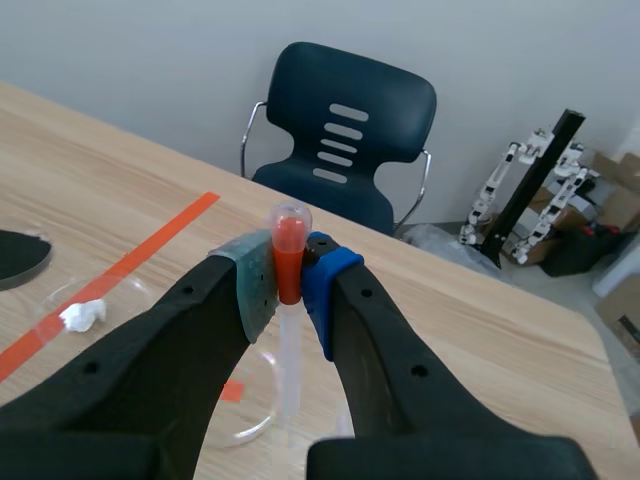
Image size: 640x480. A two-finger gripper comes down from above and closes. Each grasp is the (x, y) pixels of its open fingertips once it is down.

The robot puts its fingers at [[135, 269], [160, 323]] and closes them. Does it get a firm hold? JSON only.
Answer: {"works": false, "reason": "misses"}

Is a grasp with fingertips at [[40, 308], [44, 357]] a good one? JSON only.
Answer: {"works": false, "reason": "misses"}

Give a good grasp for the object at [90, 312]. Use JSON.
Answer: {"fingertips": [[81, 300], [93, 341]]}

